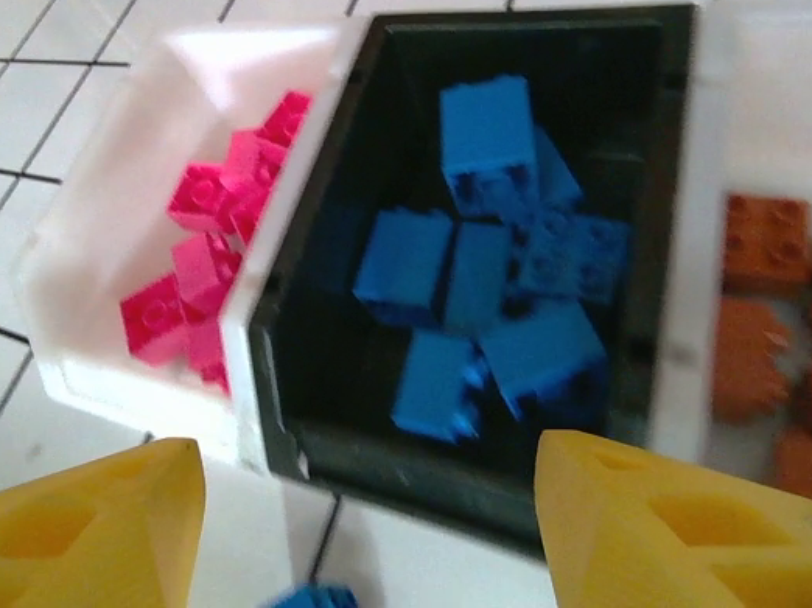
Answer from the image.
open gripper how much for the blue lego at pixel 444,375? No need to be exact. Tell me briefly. Roughly 3 cm.
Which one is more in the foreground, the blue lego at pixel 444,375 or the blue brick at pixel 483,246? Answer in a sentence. The blue lego is the nearer one.
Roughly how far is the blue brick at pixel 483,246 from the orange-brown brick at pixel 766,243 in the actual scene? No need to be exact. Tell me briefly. 10 cm or so.
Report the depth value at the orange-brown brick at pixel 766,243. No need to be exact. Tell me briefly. 21 cm, roughly.
